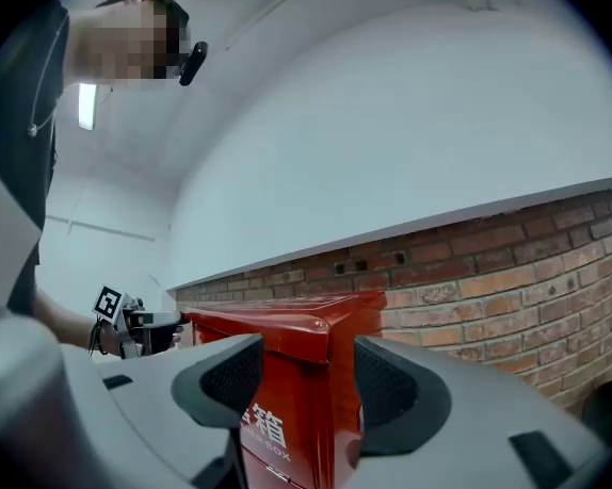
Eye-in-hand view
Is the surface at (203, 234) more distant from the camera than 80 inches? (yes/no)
No
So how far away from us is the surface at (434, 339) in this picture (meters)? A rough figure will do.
Close to 0.33 meters.
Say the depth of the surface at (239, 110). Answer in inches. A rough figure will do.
Roughly 51 inches from the viewpoint.
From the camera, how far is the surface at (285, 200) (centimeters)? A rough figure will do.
The surface at (285, 200) sits about 60 centimeters away.
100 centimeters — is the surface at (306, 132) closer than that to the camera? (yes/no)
Yes
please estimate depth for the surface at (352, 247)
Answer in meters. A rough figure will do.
Roughly 0.54 meters from the viewpoint.
